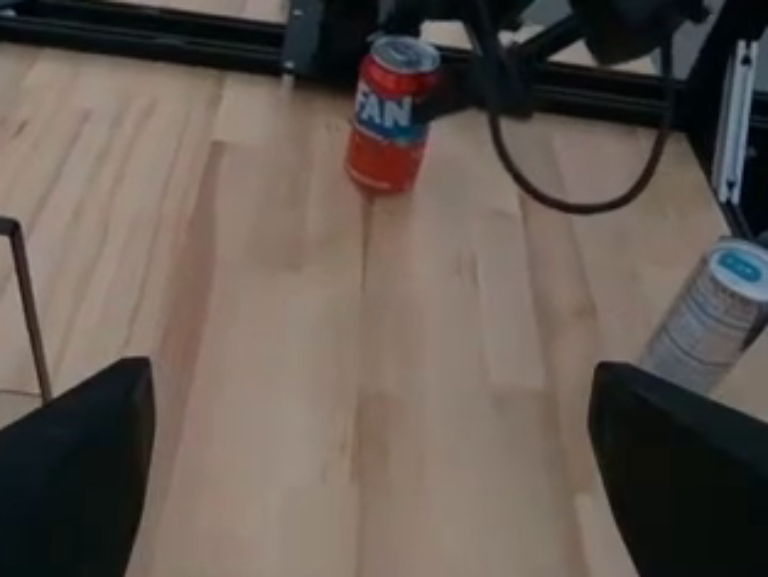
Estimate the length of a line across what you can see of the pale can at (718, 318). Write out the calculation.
True size ≈ 4.9 cm
Endpoints: (682, 290), (749, 343)
Size in the image = √((749 - 682)² + (343 - 290)²) = 85 px
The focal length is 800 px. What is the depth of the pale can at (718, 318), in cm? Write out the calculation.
Distance from the camera = focal length · true size / size in the image = 800 · 4.9 / 85 = 46.1 cm
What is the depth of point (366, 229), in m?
0.657
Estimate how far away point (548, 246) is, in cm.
66.9
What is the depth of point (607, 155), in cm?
77.6
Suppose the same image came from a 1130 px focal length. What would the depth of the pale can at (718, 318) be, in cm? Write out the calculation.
Distance from the camera = focal length · true size / size in the image = 1130 · 4.9 / 85 = 65.1 cm
